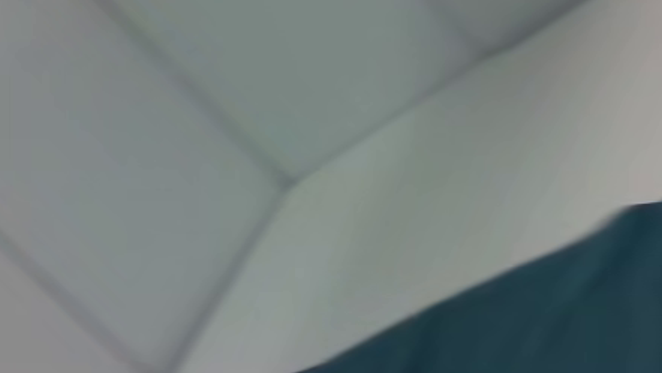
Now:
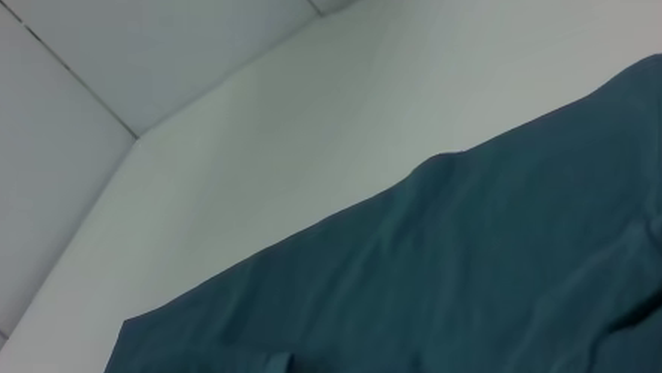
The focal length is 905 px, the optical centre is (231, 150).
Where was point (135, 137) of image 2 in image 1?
[289, 184]
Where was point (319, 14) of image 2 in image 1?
[481, 57]
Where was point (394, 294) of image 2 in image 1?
[588, 358]
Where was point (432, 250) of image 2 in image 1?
[630, 311]
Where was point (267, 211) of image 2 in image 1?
[434, 264]
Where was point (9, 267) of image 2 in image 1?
[168, 316]
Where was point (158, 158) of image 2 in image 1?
[313, 206]
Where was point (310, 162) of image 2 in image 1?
[480, 212]
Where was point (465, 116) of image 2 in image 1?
[657, 162]
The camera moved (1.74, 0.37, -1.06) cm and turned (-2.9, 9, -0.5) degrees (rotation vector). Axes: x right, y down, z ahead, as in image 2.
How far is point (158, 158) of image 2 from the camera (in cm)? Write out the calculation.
Same point in image 1: (313, 206)
Lens distortion: small
Corrected for the turn = (313, 206) rotated by (2.9, -9, 0.5) degrees = (170, 160)
Shift in x = 170 - 158 = 12 px
Pixels from centre = 170 - 231 = -61 px
Depth = (focal length * move right - pixels from centre * move ahead) / shift = (905 * 1.74 - (-61) * (-1.06)) / 12 = (1574.7 - 64.66) / 12 = 1510.04 / 12 = 125.8 cm
